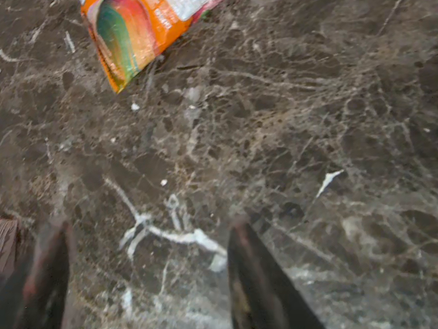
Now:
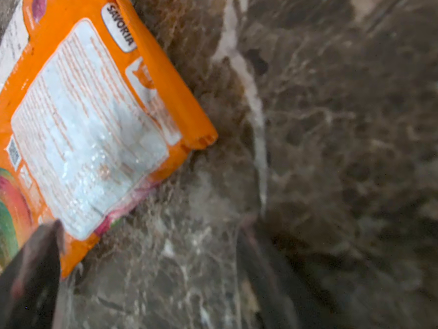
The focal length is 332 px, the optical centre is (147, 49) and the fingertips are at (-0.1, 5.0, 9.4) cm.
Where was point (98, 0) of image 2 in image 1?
out of view
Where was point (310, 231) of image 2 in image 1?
out of view
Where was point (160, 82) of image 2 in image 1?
out of view
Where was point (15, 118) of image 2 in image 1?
out of view
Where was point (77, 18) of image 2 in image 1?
out of view
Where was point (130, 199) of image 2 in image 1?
out of view
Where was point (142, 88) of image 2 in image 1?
out of view
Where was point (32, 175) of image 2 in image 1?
out of view
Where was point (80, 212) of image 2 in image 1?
[189, 1]
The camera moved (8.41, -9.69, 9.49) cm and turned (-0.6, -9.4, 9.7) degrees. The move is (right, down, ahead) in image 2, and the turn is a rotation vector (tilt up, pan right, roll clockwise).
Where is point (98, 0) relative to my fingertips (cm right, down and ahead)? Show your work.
In image 1: out of view, so can't triangulate
Depth by eye ≈ 12.3 cm
Right of the camera = (x - centre x) × depth / focal length = (98 - 147) × 12.3 / 332 = -1.8 cm
Down from the camera = (y - centre y) × depth / focal length = (0 - 49) × 12.3 / 332 = -1.8 cm
From the fingertips = (right, down, depth) - fingertips = (-1.8, -1.8, 12.3) - (-0.1, 5.0, 9.4) = (-1.7, -6.8, 2.9) cm
Between the fingers? no
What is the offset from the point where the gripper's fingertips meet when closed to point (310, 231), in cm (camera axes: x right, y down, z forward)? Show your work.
In image 1: out of view, so can't triangulate
Depth by eye ≈ 8.5 cm
Right of the camera ≈ 4.2 cm
Down from the camera ≈ 4.4 cm
From the fingertips = (right, down, depth) - fingertips = (4.2, 4.4, 8.5) - (-0.1, 5.0, 9.4) = (4.3, -0.6, -0.9) cm
Between the fingers? maybe
